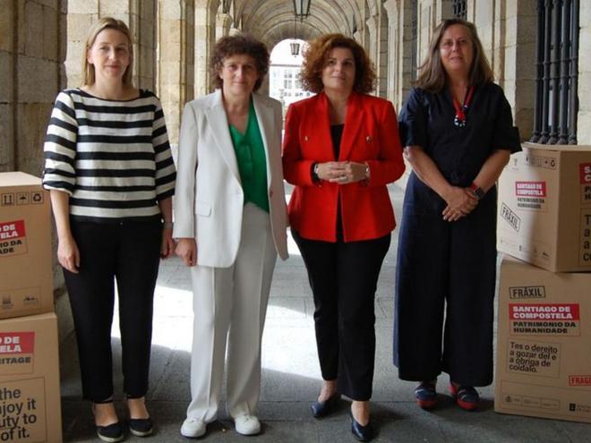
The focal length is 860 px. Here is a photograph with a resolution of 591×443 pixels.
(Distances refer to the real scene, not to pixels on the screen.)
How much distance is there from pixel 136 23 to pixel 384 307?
156 inches

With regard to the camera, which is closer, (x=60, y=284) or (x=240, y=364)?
(x=240, y=364)

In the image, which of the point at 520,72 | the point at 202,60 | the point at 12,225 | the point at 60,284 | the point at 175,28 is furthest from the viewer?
the point at 202,60

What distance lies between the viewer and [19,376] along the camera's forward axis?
3.39 m

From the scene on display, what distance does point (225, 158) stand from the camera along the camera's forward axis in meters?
3.35

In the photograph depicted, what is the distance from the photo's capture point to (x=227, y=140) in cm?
337

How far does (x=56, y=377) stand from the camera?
3.46 metres

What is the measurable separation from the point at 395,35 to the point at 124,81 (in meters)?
13.8

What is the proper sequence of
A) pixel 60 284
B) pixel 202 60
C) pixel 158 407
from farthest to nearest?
pixel 202 60 > pixel 60 284 > pixel 158 407

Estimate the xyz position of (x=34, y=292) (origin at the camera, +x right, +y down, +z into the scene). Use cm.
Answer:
(-105, 28, 344)

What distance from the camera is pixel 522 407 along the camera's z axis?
3875 mm

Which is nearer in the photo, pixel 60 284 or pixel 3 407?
pixel 3 407

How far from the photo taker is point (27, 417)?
3.43 meters

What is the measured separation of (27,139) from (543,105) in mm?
5638

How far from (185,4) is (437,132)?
10007 mm

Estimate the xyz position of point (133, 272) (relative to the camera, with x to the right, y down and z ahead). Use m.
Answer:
(-0.66, 0.21, 3.50)

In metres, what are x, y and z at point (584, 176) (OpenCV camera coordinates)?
(1.23, -0.19, 3.68)

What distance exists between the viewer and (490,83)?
12.4 feet

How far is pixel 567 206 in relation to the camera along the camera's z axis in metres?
3.68

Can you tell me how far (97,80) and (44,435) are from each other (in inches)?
57.0

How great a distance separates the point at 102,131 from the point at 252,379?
1208 millimetres

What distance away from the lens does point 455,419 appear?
3.86 metres
